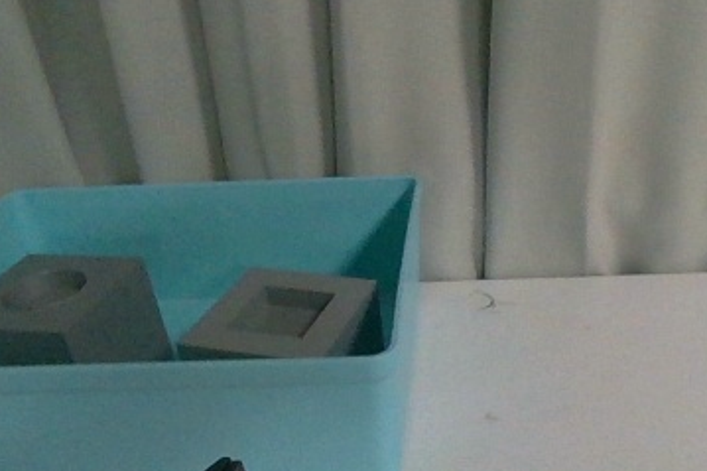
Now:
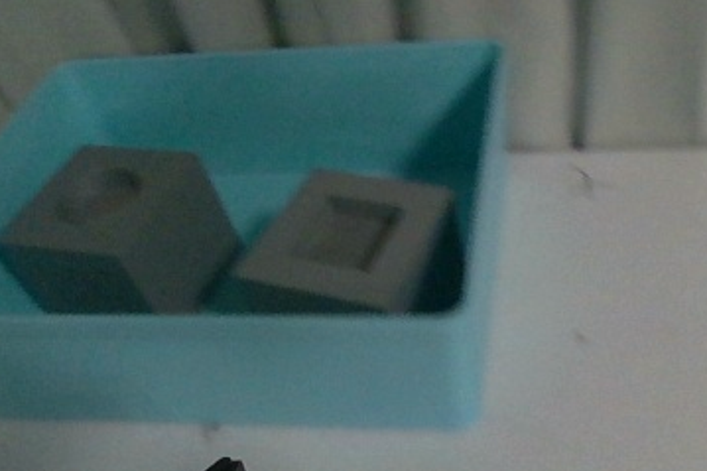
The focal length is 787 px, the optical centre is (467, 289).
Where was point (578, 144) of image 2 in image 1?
[482, 275]
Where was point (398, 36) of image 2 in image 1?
[329, 174]
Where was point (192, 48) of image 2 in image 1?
[140, 181]
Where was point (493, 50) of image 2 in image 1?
[410, 182]
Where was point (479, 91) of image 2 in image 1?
[400, 213]
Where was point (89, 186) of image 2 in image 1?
[34, 284]
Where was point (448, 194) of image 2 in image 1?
[373, 286]
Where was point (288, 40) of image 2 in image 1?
[231, 177]
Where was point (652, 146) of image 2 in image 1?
[546, 276]
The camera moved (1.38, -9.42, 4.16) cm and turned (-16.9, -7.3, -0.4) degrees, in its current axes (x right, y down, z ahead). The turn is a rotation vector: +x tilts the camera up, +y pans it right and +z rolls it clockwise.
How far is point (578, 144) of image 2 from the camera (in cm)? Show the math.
Match in image 1: (482, 275)
Lens distortion: small
Corrected for the turn = (482, 275) rotated by (16.9, 7.3, 0.4) degrees = (588, 33)
Parallax in y = 33 - 144 = -111 px
Pixels from centre = 33 - 289 = -256 px
Depth = (focal length · move down - pixels from centre · move ahead) / parallax = (787 · (-9.42) - (-256) · 4.16) / (-111) = (-7413.54 - (-1064.96)) / (-111) = -6348.58 / (-111) = 57.2 cm
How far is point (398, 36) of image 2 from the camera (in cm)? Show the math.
Match in image 1: (329, 174)
Lens distortion: small
Corrected for the turn = (329, 174) rotated by (16.9, 7.3, 0.4) degrees = (425, -79)
Parallax in y = -79 - 36 = -115 px
Pixels from centre = -79 - 289 = -368 px
Depth = (focal length · move down - pixels from centre · move ahead) / parallax = (787 · (-9.42) - (-368) · 4.16) / (-115) = (-7413.54 - (-1530.88)) / (-115) = -5882.66 / (-115) = 51.2 cm
